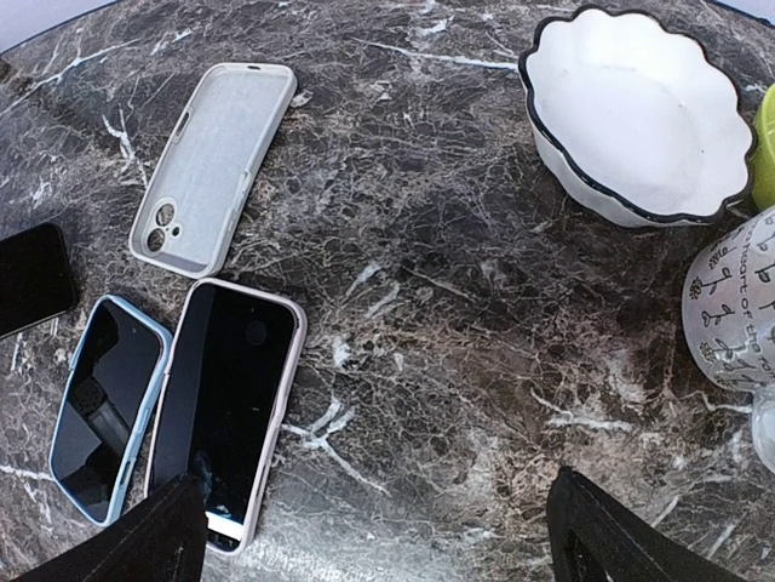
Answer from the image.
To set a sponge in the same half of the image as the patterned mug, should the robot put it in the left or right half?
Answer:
right
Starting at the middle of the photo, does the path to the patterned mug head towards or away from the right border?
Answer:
towards
